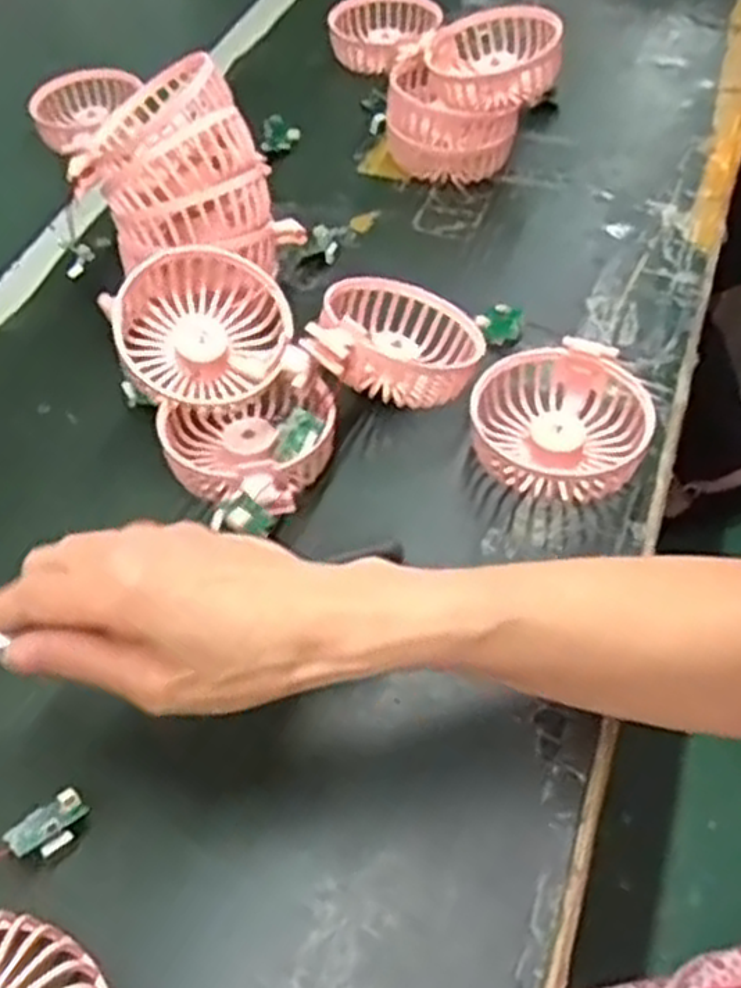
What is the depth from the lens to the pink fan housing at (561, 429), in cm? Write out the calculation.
Edge pixels: (470, 420), (656, 420)
Actual span parallel to the image plane ≈ 9.7 cm
Span in pixels = 656 - 470 = 186 px
Focal length ≈ 1000 px
Distance from the camera = focal length × actual span / span in pixels = 1000 × 9.7 / 186 = 52.2 cm
